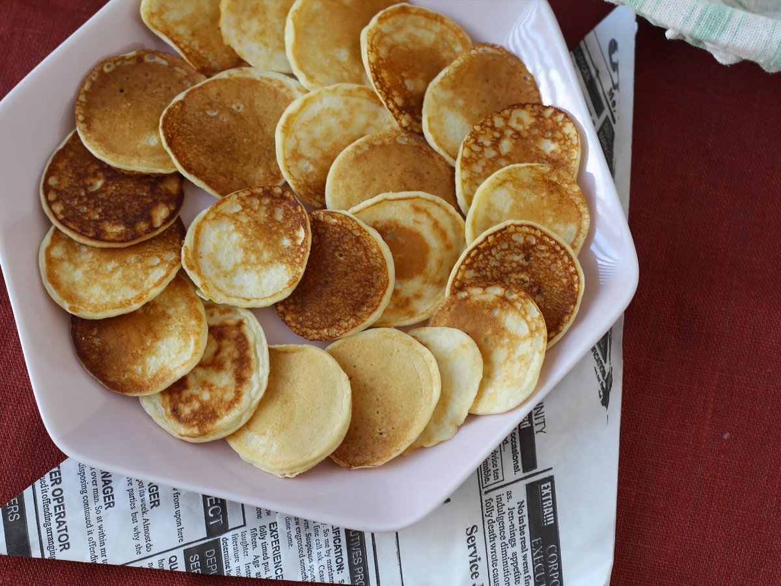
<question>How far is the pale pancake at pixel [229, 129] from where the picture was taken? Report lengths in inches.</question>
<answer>~20.7 in</answer>
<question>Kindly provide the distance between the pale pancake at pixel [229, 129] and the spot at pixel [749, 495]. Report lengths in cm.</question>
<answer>~32.5 cm</answer>
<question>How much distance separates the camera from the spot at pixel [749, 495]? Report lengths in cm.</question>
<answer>~55.5 cm</answer>
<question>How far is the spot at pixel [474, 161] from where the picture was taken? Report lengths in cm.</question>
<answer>~51.9 cm</answer>
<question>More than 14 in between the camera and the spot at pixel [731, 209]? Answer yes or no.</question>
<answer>yes</answer>
